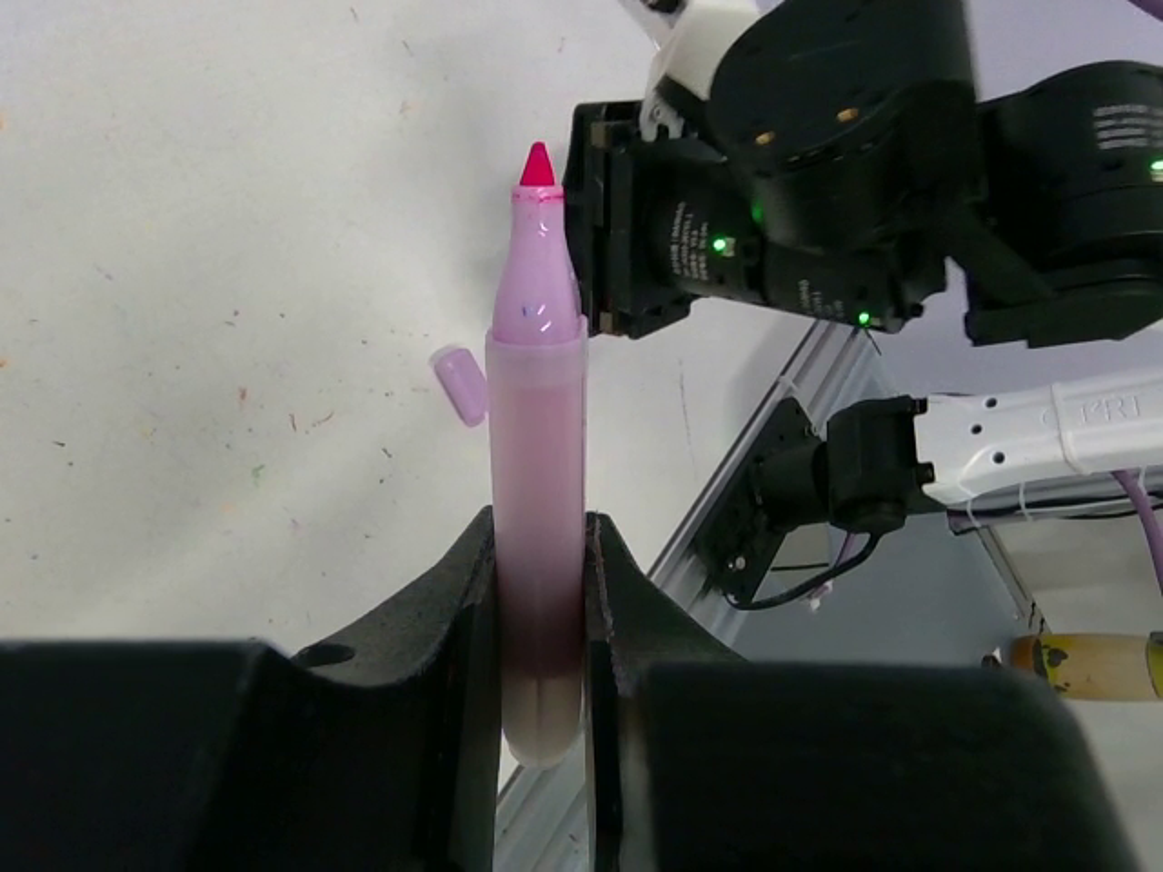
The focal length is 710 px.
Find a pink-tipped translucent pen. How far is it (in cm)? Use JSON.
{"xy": [535, 346], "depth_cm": 9.7}
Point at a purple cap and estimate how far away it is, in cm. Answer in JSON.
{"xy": [455, 364], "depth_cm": 42.9}
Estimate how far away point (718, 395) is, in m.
0.590
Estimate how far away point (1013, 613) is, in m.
0.880
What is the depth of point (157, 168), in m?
0.343
